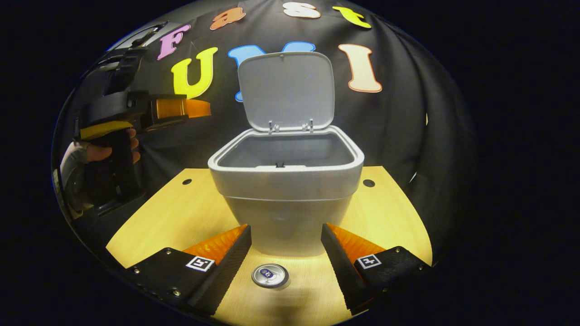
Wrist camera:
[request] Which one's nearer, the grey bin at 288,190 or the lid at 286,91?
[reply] The grey bin
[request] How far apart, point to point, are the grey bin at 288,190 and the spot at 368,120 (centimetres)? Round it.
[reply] 59 cm
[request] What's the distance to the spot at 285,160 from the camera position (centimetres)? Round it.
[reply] 34 cm
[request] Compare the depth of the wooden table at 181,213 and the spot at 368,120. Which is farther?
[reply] The spot at 368,120
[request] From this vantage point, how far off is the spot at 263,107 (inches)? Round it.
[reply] 11 in
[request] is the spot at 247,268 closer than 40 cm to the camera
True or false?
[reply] True
